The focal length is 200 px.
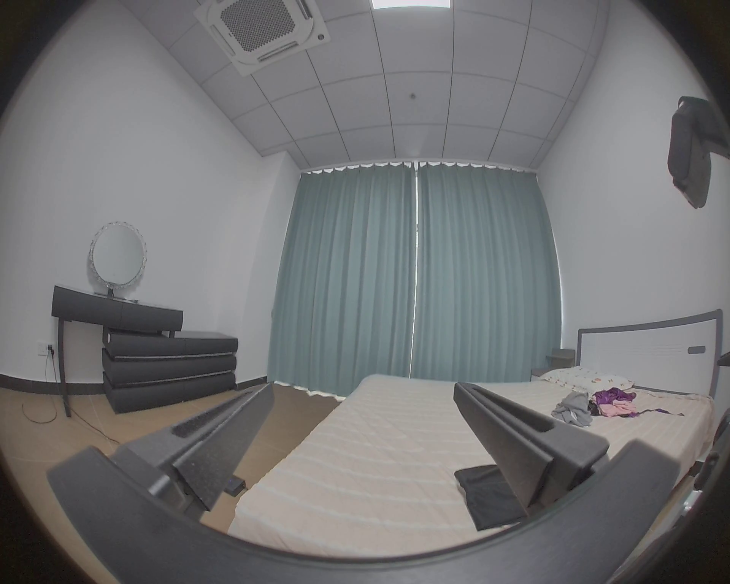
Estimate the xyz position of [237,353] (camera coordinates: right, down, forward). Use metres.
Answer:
(-1.268, 0.616, 1.742)

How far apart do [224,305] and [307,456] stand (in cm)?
195.1

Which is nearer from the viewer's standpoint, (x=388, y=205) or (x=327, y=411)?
(x=327, y=411)

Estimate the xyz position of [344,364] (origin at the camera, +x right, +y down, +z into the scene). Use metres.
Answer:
(-0.197, 0.742, 1.962)

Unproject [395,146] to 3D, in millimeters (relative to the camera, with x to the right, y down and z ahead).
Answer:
(381, -1743, 2020)

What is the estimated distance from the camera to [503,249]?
1.805 meters

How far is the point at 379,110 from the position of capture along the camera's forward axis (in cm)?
154.4

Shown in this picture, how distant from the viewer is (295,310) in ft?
7.202

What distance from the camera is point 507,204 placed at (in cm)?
187.3

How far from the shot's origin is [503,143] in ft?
5.272

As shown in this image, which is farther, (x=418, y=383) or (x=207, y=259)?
(x=207, y=259)

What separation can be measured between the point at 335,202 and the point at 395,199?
2.498ft

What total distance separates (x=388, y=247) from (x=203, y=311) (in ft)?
6.638

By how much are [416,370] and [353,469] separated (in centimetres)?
150.2

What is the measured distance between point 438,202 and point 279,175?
6.379 feet

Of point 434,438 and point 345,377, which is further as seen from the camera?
point 345,377

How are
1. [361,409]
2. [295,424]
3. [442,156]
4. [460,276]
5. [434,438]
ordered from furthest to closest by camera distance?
[442,156], [460,276], [295,424], [361,409], [434,438]

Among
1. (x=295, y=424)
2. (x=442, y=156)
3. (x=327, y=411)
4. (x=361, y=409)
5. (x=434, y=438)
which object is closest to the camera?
(x=434, y=438)

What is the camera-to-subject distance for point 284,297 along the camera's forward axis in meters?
2.250

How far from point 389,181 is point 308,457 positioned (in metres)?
2.608

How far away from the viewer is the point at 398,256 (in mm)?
2030

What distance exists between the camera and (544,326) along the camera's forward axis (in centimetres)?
159.1

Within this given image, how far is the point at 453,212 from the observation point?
200.0 cm
